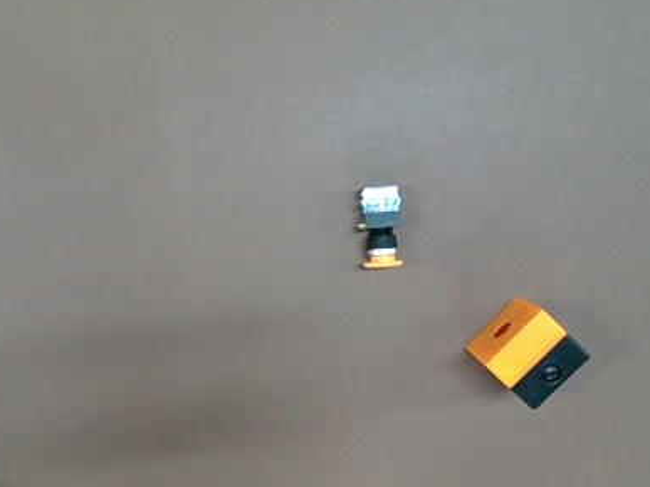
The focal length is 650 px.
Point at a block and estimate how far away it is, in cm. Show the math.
Location: (524, 346)
Edge pixels: (494, 318), (562, 385)
Span in the image = √((562 - 494)² + (385 - 318)²) = 95 px
True span ≈ 9.0 cm
Depth = focal length · true span / span in the image = 650 · 9.0 / 95 = 61.6 cm
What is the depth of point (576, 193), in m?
0.626
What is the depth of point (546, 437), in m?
0.678
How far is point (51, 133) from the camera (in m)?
0.636
